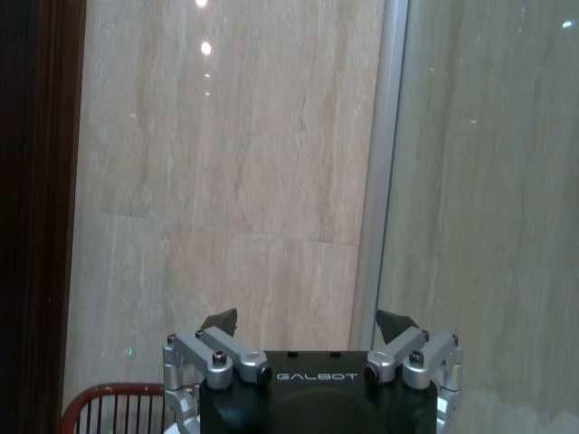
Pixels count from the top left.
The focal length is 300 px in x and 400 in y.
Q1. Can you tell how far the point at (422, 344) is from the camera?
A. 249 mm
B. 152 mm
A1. B

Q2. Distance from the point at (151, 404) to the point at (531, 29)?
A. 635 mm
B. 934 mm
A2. A

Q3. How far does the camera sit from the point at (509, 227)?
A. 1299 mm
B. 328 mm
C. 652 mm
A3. B

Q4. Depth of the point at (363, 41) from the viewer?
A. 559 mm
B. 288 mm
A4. A

